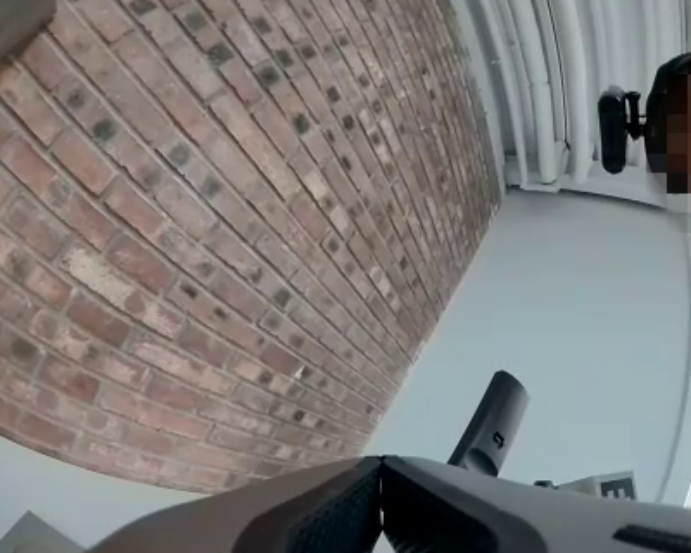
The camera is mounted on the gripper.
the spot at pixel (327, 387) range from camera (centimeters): 71.1
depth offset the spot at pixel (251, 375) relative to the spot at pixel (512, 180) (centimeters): -85.1
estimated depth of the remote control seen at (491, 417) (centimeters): 17.9
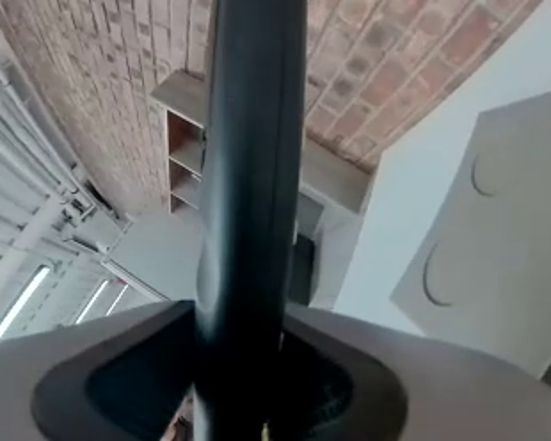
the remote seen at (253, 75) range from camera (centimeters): 6.0
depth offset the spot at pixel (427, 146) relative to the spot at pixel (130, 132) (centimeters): -65.4
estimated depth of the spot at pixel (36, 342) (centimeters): 5.9
